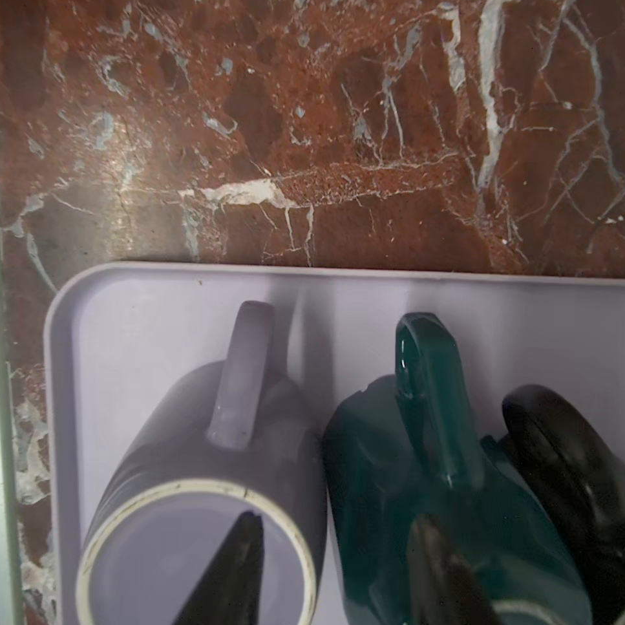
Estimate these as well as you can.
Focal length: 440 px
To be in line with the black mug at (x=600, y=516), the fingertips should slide 94 mm right.
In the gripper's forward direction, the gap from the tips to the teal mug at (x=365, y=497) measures 44 mm.
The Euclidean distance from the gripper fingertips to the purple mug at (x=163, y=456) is 69 mm.
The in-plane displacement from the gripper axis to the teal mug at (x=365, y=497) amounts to 14 mm right and 44 mm down.
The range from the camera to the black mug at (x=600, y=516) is 150 mm.
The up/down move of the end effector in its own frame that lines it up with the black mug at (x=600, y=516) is 48 mm down.
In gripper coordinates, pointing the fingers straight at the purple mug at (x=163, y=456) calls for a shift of 52 mm left and 22 mm down.
